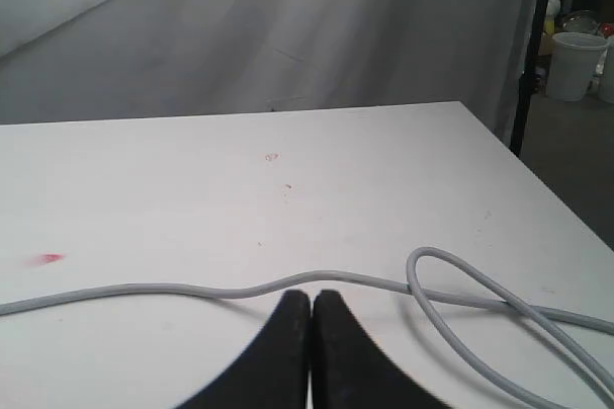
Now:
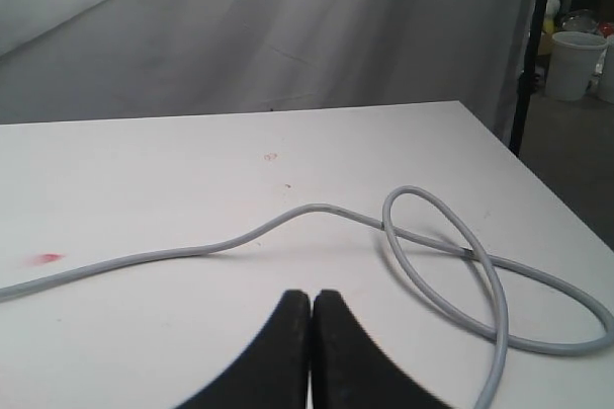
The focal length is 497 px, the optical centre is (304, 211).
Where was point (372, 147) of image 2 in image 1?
[373, 148]
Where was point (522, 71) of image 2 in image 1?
[522, 72]
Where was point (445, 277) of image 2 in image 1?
[446, 279]
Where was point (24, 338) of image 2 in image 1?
[25, 339]
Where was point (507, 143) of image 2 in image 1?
[508, 144]
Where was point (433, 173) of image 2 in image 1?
[434, 174]
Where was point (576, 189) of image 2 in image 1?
[576, 190]
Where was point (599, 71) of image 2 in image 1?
[599, 71]
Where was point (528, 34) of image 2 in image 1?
[529, 35]
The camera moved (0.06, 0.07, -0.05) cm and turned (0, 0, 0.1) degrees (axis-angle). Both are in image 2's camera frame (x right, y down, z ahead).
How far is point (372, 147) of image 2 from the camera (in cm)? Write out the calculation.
Match in image 1: (373, 148)
Lens distortion: small
Without the rotation = (373, 148) rotated by (0, 0, -0.1) degrees = (373, 148)
Disparity in x = 373 - 372 = 1 px, too small to triangulate
Depth by eye: about 57.7 cm
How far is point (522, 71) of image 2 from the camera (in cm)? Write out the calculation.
Match in image 1: (522, 72)
Lens distortion: small
Without the rotation = (522, 72) rotated by (0, 0, -0.1) degrees = (522, 72)
Disparity in y = 72 - 71 = 1 px, too small to triangulate
Depth by eye: about 102.8 cm
